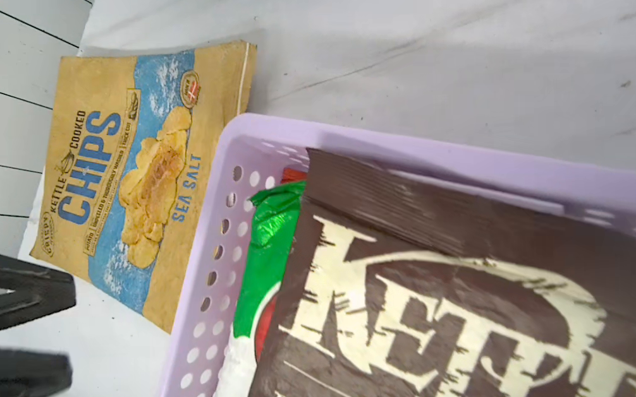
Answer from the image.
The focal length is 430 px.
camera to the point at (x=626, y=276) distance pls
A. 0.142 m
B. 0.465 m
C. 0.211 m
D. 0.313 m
A.
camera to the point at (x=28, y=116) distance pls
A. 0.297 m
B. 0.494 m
B.
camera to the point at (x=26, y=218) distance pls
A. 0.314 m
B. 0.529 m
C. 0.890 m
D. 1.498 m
B.
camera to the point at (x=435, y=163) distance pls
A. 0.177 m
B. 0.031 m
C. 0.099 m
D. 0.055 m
A.
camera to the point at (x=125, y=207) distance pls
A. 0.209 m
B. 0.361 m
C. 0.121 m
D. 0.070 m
B.
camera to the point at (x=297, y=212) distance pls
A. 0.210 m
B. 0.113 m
A.
